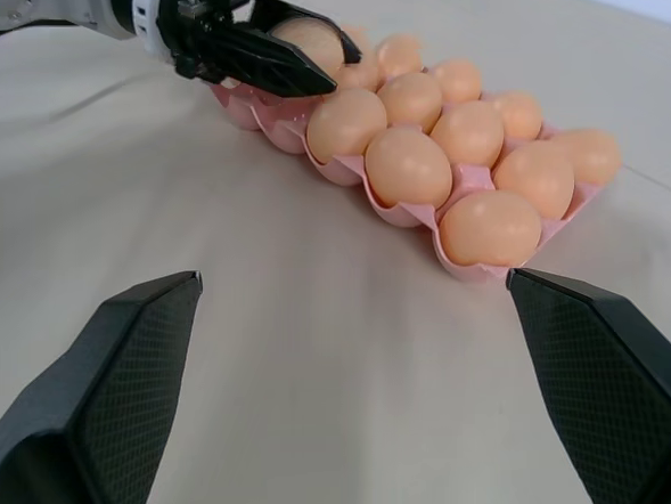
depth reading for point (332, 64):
10.3 inches
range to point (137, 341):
2.7 inches
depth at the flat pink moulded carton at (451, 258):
8.5 inches
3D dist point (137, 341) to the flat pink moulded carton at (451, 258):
6.7 inches
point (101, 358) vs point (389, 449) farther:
point (389, 449)
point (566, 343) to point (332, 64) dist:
8.9 inches
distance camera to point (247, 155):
11.8 inches
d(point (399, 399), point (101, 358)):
5.7 inches
